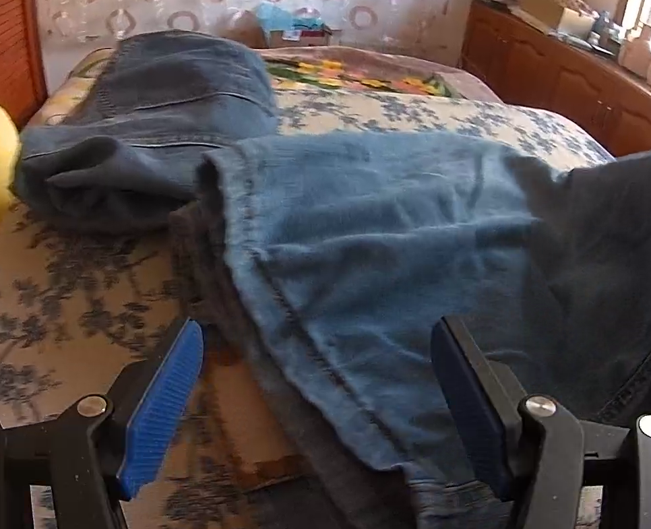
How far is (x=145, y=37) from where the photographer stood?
34.9cm

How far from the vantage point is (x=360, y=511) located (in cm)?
13.0

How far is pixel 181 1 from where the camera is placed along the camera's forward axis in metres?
1.61

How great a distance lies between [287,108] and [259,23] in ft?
5.63

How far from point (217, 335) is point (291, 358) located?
0.170 feet

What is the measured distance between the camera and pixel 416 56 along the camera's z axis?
204.6cm

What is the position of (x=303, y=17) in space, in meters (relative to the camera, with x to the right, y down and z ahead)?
(-0.104, -1.206, 1.793)

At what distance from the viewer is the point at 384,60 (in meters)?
1.40

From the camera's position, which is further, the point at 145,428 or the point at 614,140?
the point at 614,140

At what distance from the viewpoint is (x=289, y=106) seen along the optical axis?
408mm

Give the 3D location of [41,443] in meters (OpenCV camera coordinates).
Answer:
(-0.057, 0.038, 0.064)

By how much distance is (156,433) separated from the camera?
8.0cm

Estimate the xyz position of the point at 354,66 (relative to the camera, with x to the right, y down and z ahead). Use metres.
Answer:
(0.103, -0.667, 1.298)

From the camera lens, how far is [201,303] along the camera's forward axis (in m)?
0.21

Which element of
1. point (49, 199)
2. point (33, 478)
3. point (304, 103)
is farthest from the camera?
point (304, 103)

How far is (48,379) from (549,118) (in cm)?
63.4

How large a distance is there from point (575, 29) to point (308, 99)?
5.688 feet

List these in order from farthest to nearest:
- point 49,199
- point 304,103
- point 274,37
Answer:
1. point 274,37
2. point 304,103
3. point 49,199

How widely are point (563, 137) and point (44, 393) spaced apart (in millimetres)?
595

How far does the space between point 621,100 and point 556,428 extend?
5.530ft

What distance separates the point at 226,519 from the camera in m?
0.14

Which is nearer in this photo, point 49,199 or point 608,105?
point 49,199

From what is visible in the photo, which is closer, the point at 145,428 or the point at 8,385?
the point at 145,428
